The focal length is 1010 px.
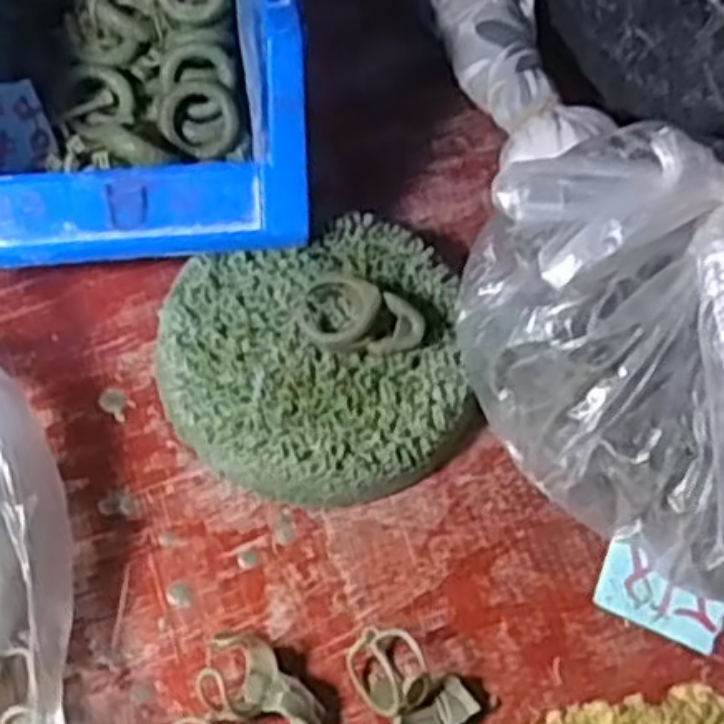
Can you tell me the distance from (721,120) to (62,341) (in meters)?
0.24

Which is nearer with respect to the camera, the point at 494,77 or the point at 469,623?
the point at 469,623

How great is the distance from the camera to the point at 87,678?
0.29 meters

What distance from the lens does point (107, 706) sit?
0.930 feet

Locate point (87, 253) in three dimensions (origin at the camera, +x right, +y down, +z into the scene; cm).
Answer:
(-9.0, -3.5, 33.2)

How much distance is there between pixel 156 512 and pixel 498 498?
110 mm

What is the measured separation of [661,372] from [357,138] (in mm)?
168

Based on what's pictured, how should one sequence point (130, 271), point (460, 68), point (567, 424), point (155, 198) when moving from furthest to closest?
point (460, 68) → point (130, 271) → point (155, 198) → point (567, 424)

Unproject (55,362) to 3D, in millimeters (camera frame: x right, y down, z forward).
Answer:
(-103, 1, 339)

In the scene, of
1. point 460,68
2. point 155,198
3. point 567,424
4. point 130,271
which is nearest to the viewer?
point 567,424

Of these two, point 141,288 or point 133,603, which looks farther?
point 141,288

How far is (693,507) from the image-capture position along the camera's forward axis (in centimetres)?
29.3

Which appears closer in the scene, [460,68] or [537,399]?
[537,399]

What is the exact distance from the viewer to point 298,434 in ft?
1.02

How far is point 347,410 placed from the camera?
31.5 cm

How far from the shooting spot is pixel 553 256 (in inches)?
11.22

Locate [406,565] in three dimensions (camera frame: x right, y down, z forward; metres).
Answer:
(0.014, 0.064, 0.314)

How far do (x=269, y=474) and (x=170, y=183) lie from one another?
3.91 inches

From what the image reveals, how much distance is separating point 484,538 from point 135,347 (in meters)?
0.13

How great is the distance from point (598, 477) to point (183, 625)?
0.13m

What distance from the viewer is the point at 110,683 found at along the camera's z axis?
0.29m

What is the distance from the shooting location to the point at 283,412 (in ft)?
1.03

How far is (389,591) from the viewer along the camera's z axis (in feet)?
1.01
